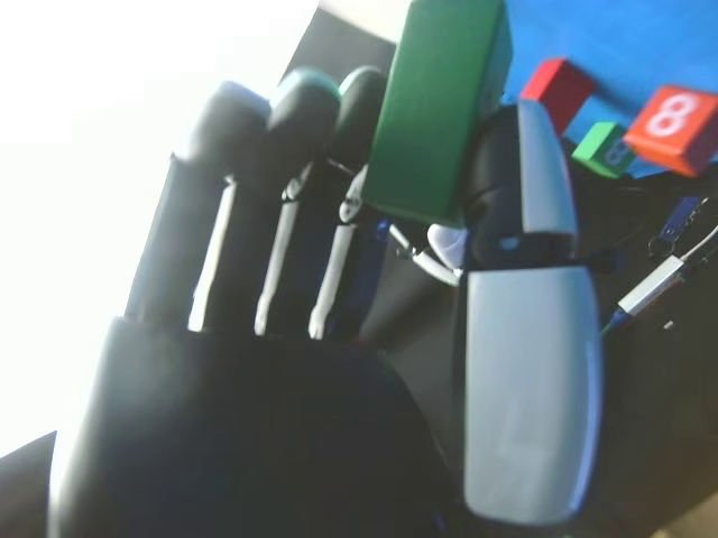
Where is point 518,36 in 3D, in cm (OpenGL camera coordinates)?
(9.4, 16.4, -23.1)

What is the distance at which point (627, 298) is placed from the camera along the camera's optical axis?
496 millimetres

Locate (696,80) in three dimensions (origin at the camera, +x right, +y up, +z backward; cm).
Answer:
(15.5, 10.3, -17.1)

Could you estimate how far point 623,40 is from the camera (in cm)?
17.6

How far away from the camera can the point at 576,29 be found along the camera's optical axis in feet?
0.62

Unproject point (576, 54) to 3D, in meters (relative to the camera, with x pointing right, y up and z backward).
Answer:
(0.121, 0.142, -0.214)

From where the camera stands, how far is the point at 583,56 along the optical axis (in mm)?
210

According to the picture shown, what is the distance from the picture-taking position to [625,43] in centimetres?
17.7

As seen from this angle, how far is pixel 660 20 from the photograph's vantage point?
5.87 inches

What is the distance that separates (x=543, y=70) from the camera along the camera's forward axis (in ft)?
0.79

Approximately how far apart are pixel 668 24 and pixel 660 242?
1.353ft

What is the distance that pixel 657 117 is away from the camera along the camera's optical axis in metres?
0.19

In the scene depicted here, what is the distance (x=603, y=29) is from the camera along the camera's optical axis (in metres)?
0.18
